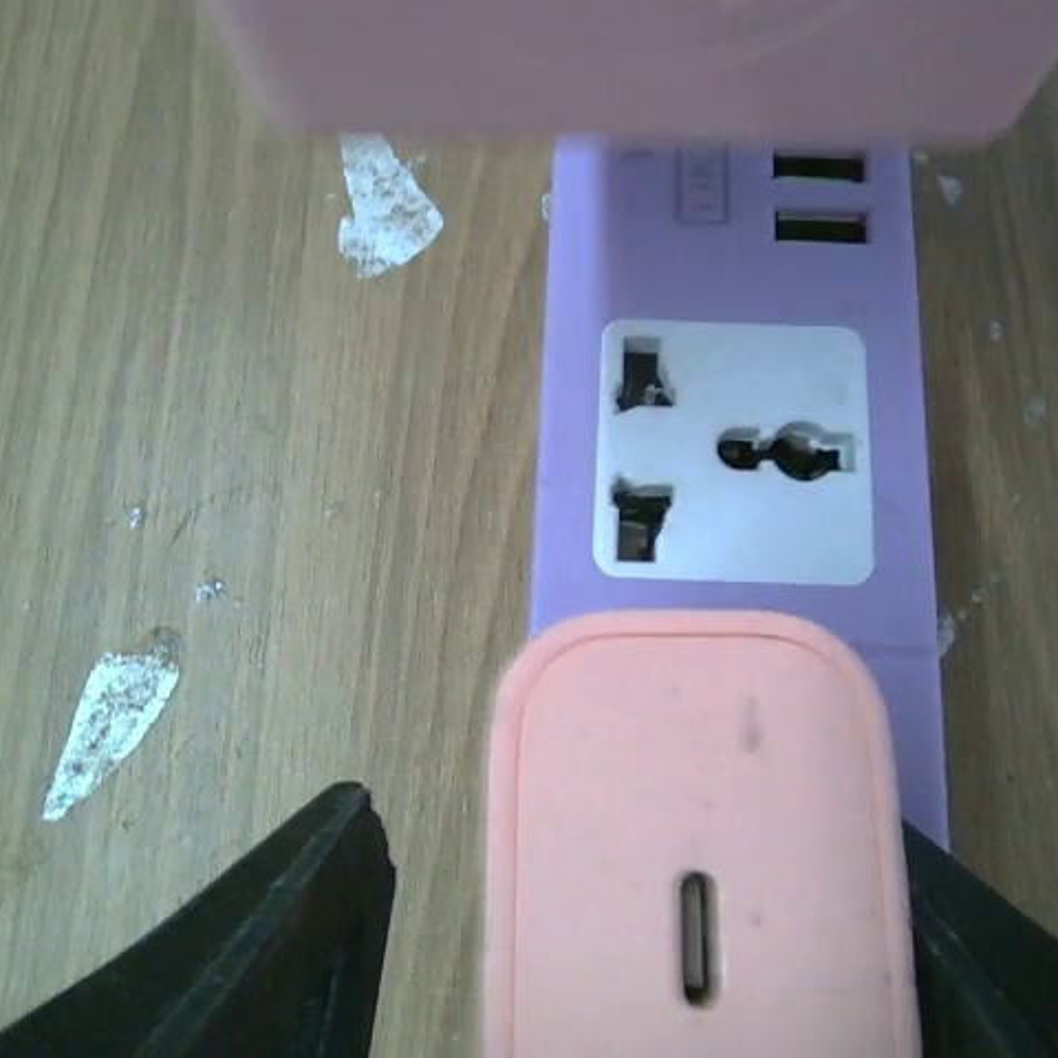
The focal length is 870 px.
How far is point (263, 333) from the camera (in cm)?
14.5
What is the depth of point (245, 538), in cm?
13.7
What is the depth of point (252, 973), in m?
0.061
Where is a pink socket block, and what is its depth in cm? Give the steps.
Position in the image: (668, 748)
Opposite edges: (488, 834), (900, 834)
Apparent span = 900 - 488 = 412 px
Real span: about 2.7 cm
Distance = focal length * real span / apparent span = 870 * 2.7 / 412 = 5.7 cm
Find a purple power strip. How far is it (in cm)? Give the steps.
Position in the image: (660, 232)
Opposite edges: (536, 504), (928, 485)
Apparent span = sqrt((928 - 536)^2 + (504 - 485)^2) = 392 px
Real span: about 4.8 cm
Distance = focal length * real span / apparent span = 870 * 4.8 / 392 = 10.7 cm
